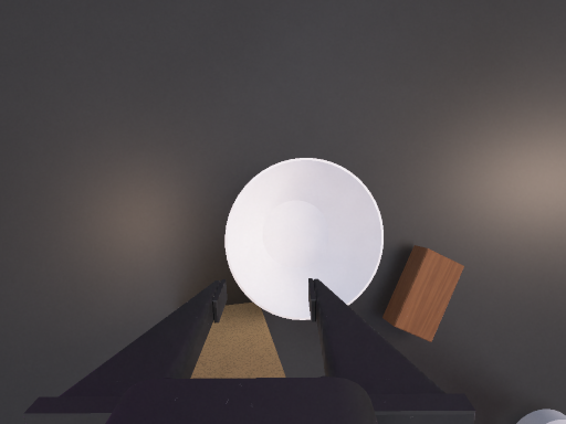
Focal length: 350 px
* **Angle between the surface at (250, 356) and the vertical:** 0°
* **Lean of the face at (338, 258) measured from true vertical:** 42°
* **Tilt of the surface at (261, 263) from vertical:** 42°
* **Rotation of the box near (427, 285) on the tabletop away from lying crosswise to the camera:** 65°
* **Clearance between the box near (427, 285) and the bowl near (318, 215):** 50 mm
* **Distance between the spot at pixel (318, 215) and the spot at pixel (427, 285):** 110 mm
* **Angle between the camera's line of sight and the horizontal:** 80°
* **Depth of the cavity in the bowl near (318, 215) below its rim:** 41 mm
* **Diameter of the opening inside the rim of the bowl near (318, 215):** 117 mm
